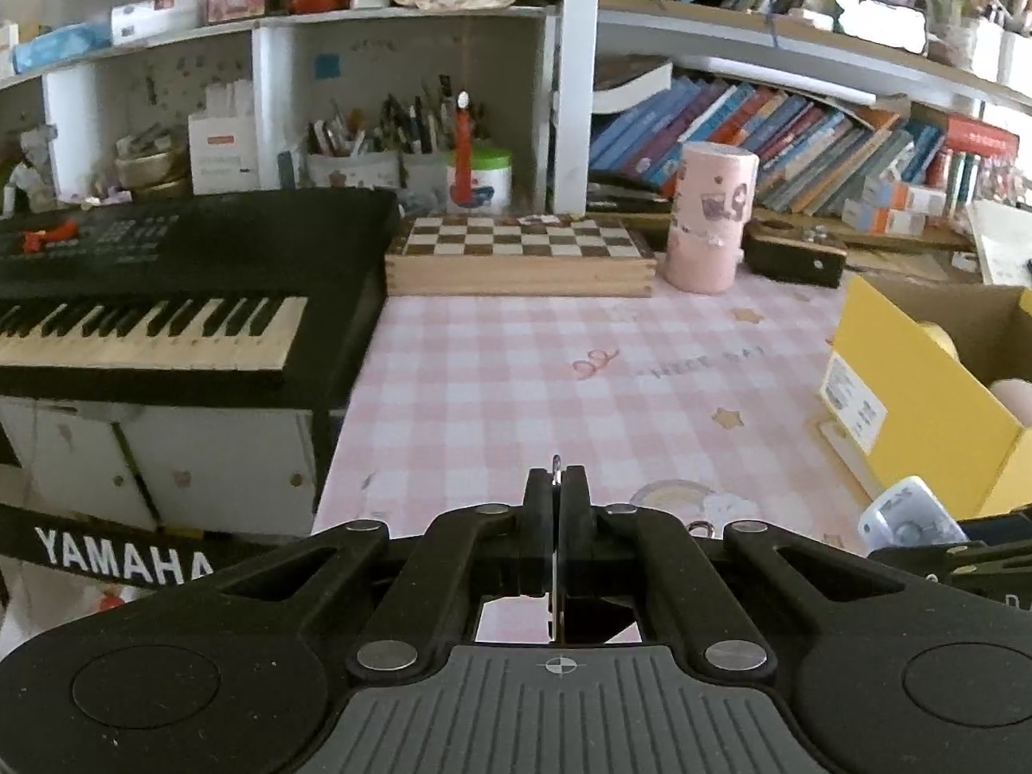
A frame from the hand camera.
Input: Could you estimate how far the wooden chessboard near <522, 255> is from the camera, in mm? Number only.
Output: 616
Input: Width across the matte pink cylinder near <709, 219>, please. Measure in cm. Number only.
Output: 8.6
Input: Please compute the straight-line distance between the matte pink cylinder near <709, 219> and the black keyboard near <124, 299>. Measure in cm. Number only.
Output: 65.9
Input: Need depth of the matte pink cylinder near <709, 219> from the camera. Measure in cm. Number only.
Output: 63.2
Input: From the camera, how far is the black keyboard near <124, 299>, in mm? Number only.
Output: 525
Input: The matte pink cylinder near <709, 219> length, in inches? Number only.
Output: 6.7
